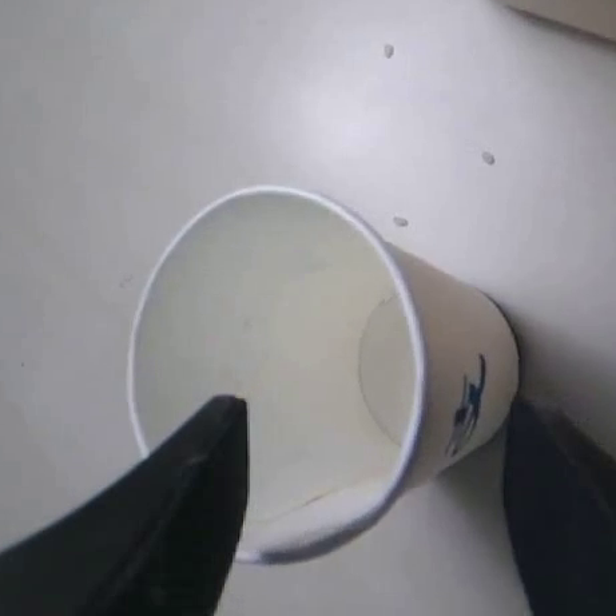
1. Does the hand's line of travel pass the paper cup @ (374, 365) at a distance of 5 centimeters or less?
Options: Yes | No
Yes
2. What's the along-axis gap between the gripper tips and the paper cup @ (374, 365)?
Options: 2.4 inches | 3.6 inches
3.6 inches
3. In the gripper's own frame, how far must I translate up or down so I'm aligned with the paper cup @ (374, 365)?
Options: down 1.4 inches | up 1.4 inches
down 1.4 inches
